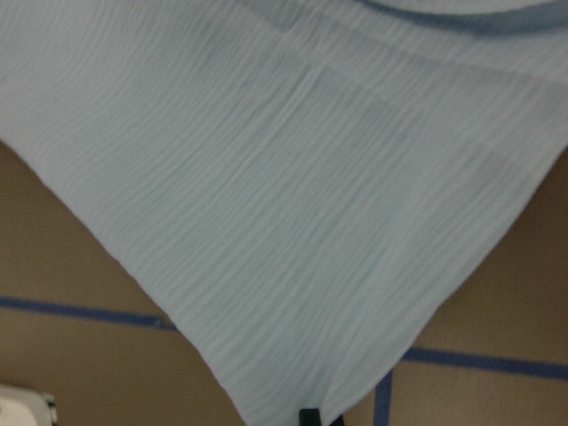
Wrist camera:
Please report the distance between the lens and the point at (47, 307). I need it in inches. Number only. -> 12.4
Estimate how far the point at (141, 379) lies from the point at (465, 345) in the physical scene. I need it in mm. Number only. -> 226
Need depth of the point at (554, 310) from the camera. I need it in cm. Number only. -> 22.7
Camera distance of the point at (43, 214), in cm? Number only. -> 29.8
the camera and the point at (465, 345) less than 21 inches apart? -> yes
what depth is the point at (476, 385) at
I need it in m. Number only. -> 0.244
